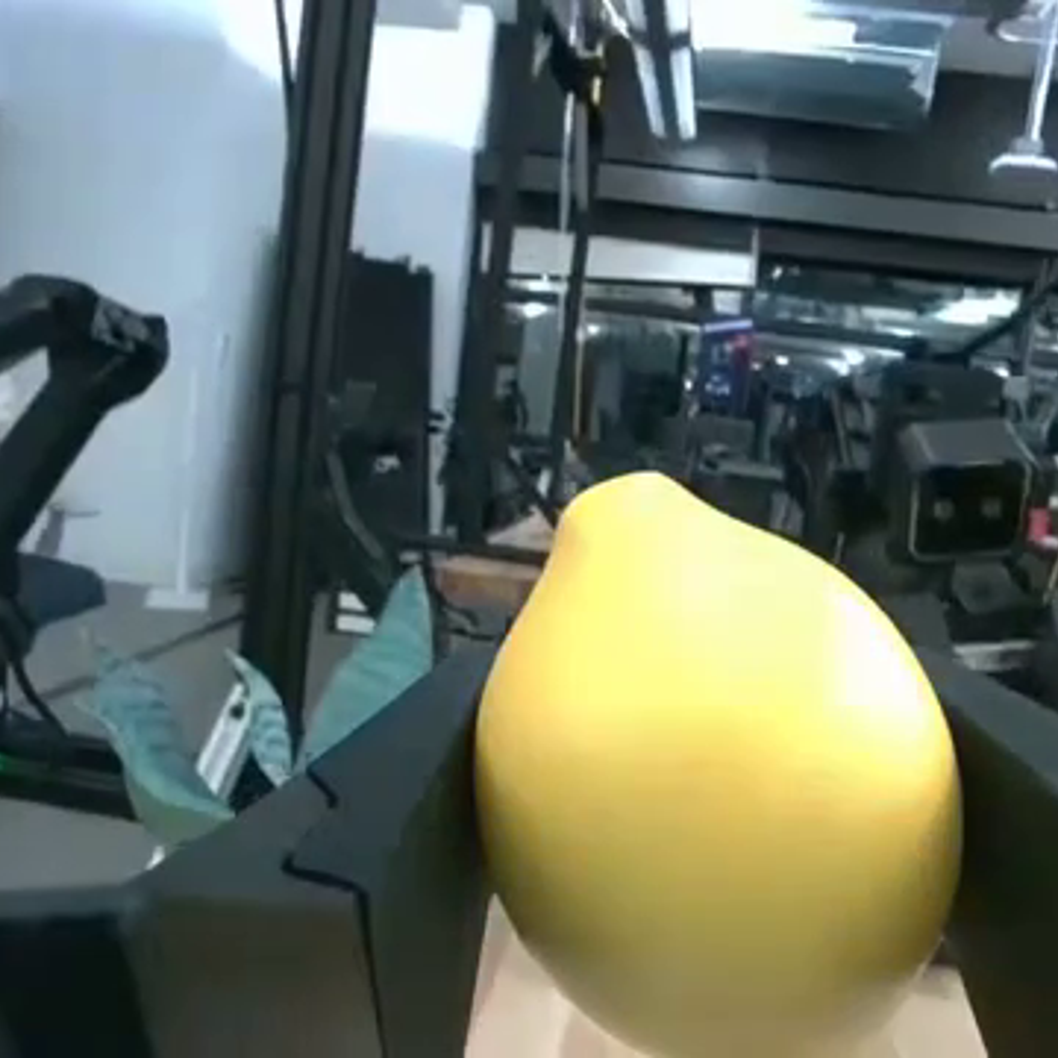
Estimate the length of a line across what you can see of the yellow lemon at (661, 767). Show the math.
Actual size ≈ 4.4 cm
Endpoints: (488, 681), (945, 909)
Apparent size = √((945 − 488)² + (909 − 681)²) = 511 px
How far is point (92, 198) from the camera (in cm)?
299.0
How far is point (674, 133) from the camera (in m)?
3.983
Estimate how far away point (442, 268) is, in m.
3.559
